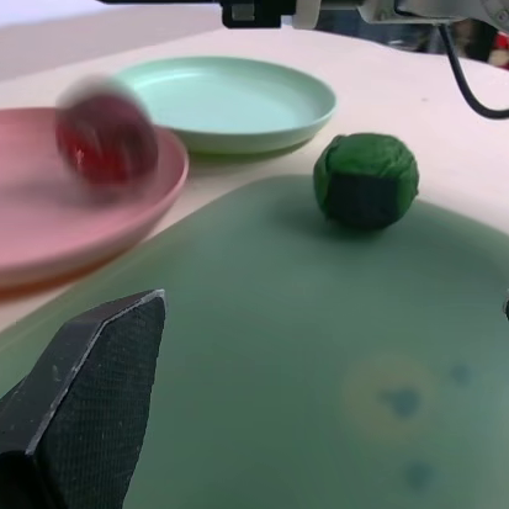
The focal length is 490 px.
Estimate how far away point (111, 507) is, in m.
0.072
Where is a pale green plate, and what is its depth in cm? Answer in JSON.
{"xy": [227, 99], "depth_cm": 44.8}
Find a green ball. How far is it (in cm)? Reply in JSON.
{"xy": [366, 180], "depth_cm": 25.6}
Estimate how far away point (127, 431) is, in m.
0.079
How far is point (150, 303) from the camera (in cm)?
9.3
